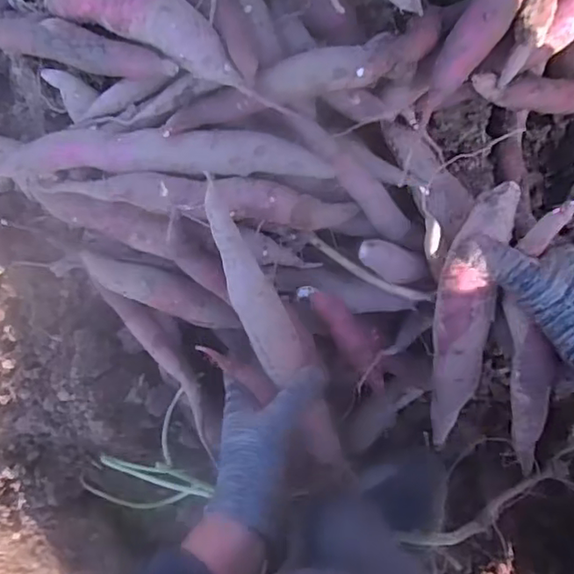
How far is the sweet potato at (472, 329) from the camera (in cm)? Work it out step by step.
Edge pixels: (499, 184), (440, 448)
True size ≈ 20.1 cm
Size in the image = √((499 − 440)² + (448 − 184)²) = 271 px
Focal length ≈ 610 px
Depth = focal length × true size / size in the image = 610 × 20.1 / 271 = 45.2 cm
